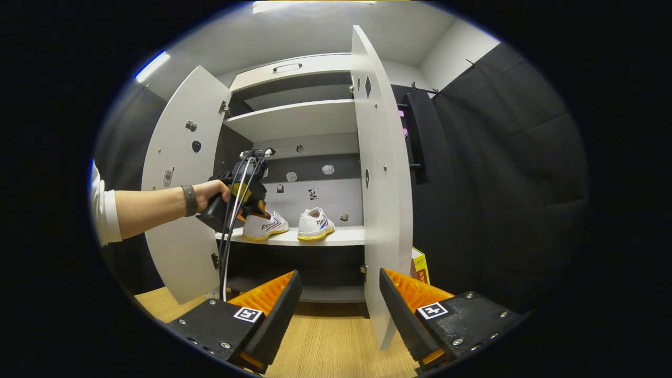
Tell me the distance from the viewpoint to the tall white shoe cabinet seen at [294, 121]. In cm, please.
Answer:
56.1
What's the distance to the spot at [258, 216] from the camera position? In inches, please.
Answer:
17.3
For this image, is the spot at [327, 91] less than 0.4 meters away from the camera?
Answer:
No.
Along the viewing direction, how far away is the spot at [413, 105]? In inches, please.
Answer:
35.8
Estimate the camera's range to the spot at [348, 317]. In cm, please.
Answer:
41.2
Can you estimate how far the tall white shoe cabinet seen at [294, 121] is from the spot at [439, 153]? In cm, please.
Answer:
82.8
